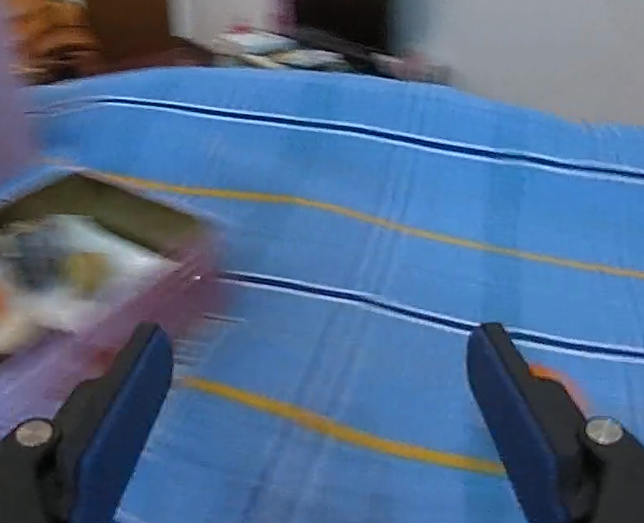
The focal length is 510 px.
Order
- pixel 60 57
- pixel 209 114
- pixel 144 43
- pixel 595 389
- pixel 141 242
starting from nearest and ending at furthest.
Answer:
pixel 595 389
pixel 141 242
pixel 209 114
pixel 60 57
pixel 144 43

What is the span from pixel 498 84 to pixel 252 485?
5.176ft

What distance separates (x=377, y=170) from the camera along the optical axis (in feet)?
1.18

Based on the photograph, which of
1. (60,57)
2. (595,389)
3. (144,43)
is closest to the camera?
(595,389)

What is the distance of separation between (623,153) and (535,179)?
0.241ft

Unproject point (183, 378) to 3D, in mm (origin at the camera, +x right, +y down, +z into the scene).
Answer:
(-64, 56, 225)

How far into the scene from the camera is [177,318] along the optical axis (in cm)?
23.2

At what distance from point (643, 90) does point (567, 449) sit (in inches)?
53.32

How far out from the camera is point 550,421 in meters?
0.08

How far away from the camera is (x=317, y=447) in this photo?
7.69 inches

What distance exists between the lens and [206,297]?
248mm

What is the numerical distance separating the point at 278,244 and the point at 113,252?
10.8 centimetres

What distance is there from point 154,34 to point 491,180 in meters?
4.45

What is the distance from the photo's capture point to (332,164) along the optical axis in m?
0.37

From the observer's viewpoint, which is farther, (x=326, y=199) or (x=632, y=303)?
(x=326, y=199)

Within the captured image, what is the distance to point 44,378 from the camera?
172mm

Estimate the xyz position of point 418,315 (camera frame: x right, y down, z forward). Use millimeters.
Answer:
(50, 28, 258)

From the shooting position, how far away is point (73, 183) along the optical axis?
1.023 feet

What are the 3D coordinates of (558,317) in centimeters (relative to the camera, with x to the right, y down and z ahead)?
(12.8, 3.3, 25.4)

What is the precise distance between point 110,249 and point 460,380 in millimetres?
227

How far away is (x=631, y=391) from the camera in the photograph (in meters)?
0.21

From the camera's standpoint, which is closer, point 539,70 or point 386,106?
point 386,106

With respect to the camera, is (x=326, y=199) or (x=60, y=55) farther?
(x=60, y=55)
